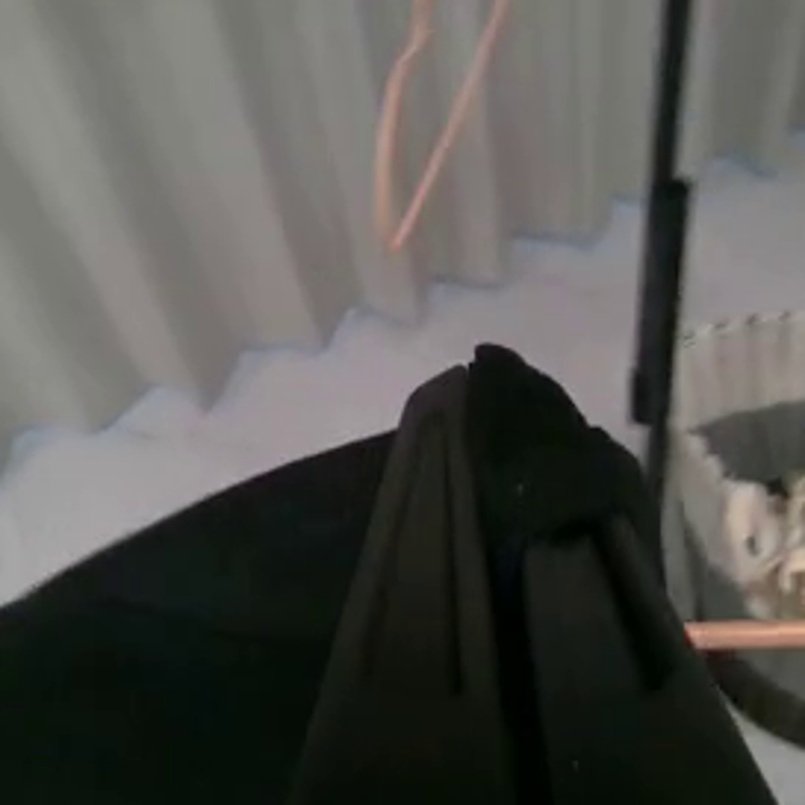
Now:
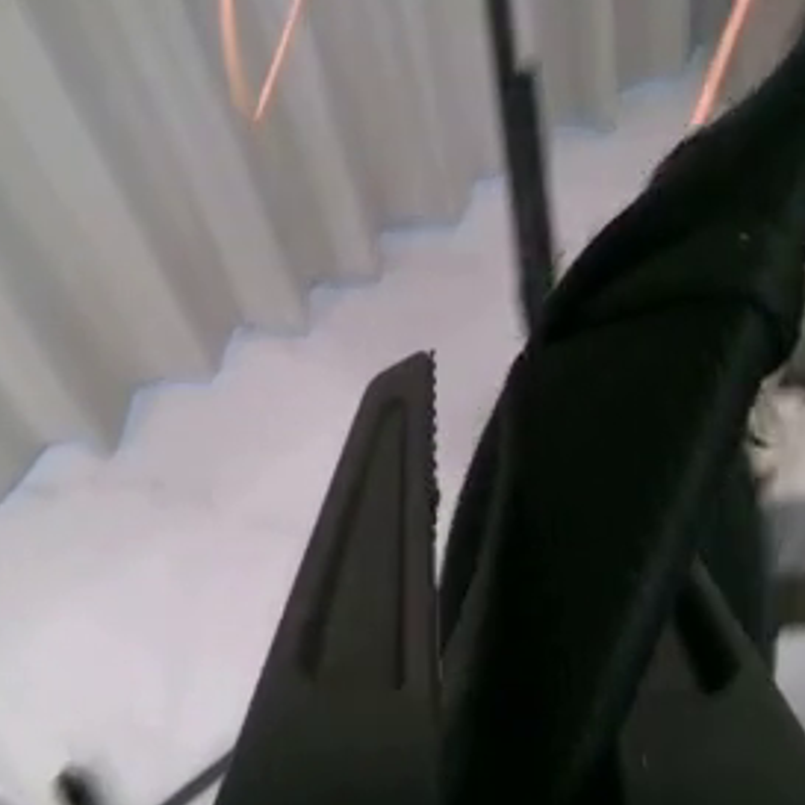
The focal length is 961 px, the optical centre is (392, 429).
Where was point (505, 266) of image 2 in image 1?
[633, 302]
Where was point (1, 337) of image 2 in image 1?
[128, 283]
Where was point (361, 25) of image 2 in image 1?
[538, 36]
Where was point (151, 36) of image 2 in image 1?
[326, 21]
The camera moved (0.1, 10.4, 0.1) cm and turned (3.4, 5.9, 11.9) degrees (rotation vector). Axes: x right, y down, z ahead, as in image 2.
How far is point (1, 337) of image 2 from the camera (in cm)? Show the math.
Match in image 1: (128, 283)
Lens distortion: small
With the camera's turn undone = (128, 283) rotated by (-3.4, -5.9, -11.9) degrees = (1, 406)
Parallax in y = 406 − 337 = 69 px
Pixels from centre = 406 − 429 = -23 px
Depth = (focal length × move down − pixels from centre × move ahead) ÷ parallax = (961 × 10.4 − (-23) × 0.1) ÷ 69 = (9994.4 − (-2.3)) ÷ 69 = 9996.7 ÷ 69 = 144.9 cm
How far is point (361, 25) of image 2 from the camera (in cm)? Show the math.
Match in image 1: (538, 36)
Lens distortion: small
With the camera's turn undone = (538, 36) rotated by (-3.4, -5.9, -11.9) degrees = (361, 92)
Parallax in y = 92 − 25 = 67 px
Pixels from centre = 92 − 429 = -337 px
Depth = (focal length × move down − pixels from centre × move ahead) ÷ parallax = (961 × 10.4 − (-337) × 0.1) ÷ 67 = (9994.4 − (-33.7)) ÷ 67 = 10028.1 ÷ 67 = 149.7 cm
